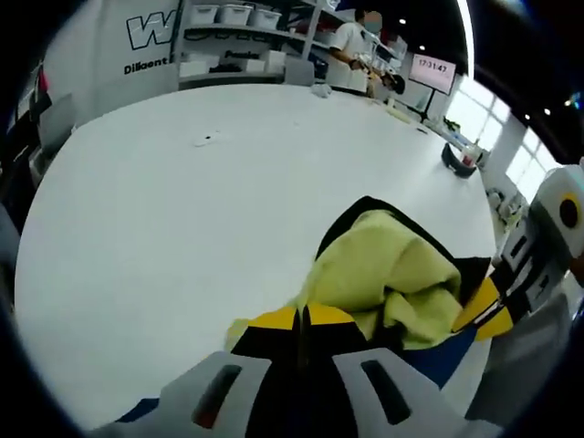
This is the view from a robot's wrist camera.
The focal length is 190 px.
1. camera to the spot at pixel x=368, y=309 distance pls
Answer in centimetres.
It's 11.7 centimetres away.
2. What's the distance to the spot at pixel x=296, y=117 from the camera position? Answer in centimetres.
Maybe 47.2 centimetres.
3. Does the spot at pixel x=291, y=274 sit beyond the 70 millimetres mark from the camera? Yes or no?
yes
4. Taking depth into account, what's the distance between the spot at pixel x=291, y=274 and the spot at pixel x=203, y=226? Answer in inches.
The distance is about 3.9 inches.
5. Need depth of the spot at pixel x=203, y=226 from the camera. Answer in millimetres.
Close to 182 millimetres.
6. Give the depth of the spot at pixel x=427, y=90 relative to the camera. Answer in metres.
Looks like 1.326 metres.
